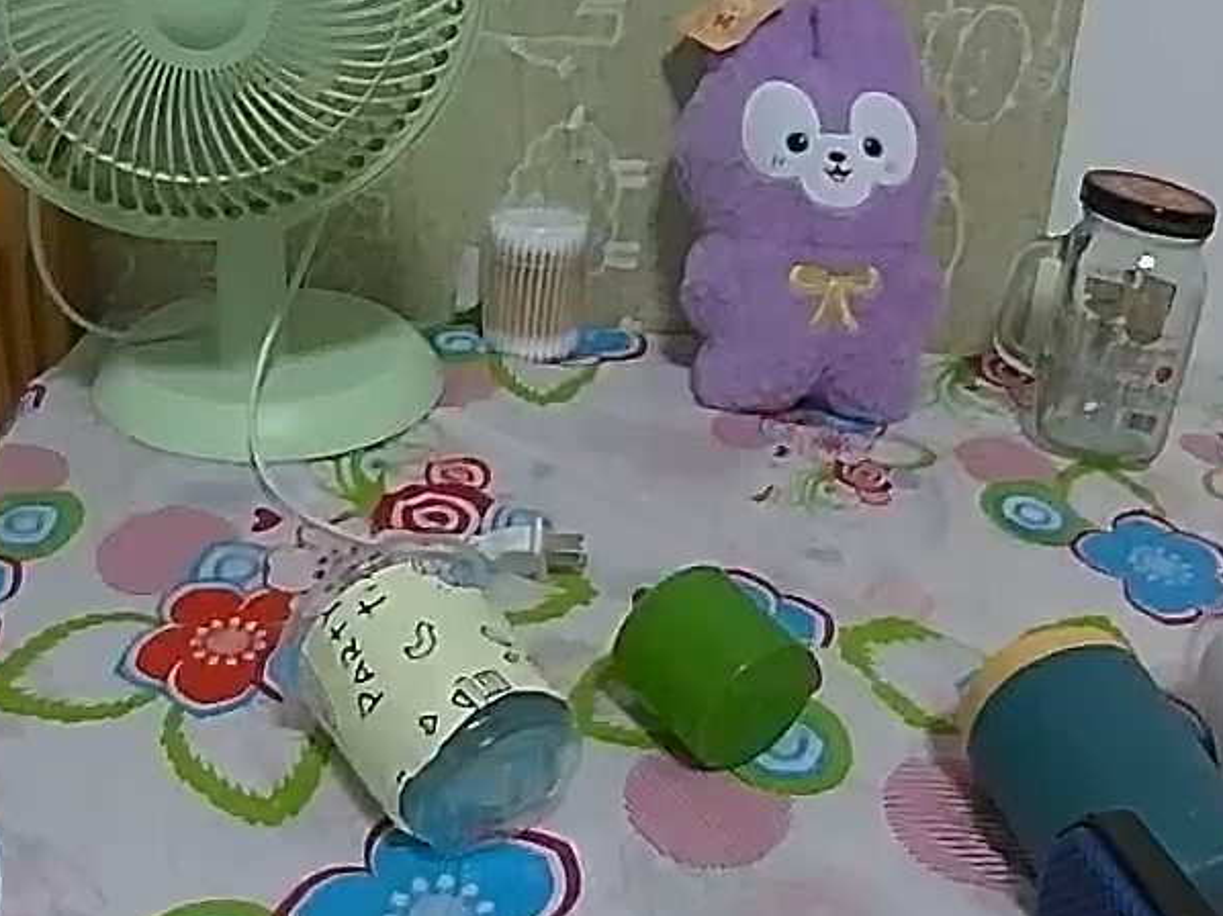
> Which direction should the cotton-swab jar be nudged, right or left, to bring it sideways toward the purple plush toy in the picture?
Right
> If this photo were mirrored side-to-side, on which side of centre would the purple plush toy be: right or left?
Left
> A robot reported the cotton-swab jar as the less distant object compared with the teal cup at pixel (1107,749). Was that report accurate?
No
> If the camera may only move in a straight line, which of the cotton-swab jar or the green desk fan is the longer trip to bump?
The cotton-swab jar
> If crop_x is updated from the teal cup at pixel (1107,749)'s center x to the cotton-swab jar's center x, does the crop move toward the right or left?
Left
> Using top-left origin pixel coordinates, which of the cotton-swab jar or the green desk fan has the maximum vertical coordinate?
The cotton-swab jar
